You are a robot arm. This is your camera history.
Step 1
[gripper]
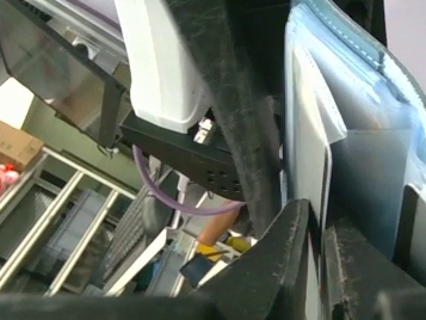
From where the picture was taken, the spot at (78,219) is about 431.3 centimetres away.
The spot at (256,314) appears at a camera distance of 7.0 centimetres.
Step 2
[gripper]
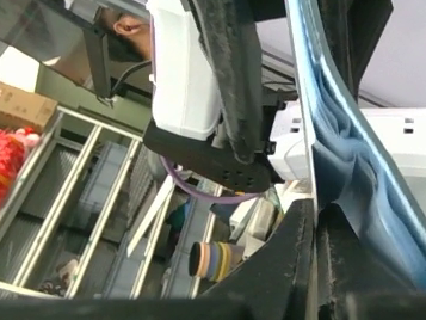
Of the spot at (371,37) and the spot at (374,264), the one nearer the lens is the spot at (374,264).
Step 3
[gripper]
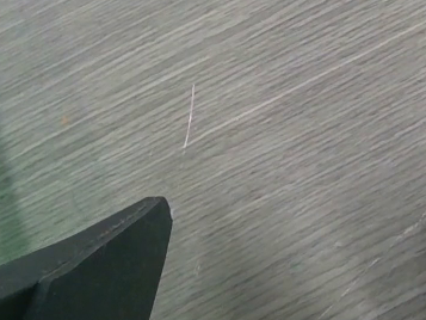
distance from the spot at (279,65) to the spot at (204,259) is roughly 8.2 centimetres
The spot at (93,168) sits 21.7 centimetres from the camera.
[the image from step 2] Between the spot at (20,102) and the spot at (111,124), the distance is 66.5 centimetres.
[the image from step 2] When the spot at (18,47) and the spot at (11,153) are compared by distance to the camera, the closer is the spot at (18,47).
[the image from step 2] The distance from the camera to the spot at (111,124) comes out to 446.6 centimetres.
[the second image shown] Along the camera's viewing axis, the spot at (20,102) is 423.4 centimetres out.
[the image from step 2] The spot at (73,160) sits 443.1 centimetres from the camera.
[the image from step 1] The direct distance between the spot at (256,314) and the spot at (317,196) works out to 6.5 centimetres.
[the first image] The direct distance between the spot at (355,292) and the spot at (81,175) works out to 452.1 centimetres.
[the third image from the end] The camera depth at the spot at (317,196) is 13.1 centimetres.
